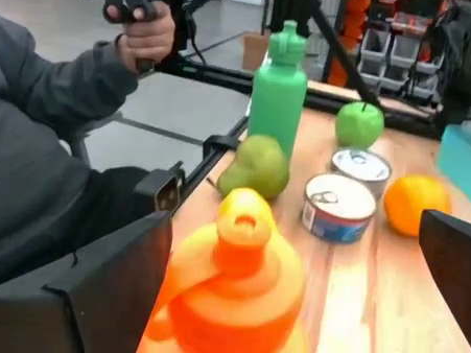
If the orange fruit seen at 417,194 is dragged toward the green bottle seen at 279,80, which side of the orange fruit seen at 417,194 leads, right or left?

left

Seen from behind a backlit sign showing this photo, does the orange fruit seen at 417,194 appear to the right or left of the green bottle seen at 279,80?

left

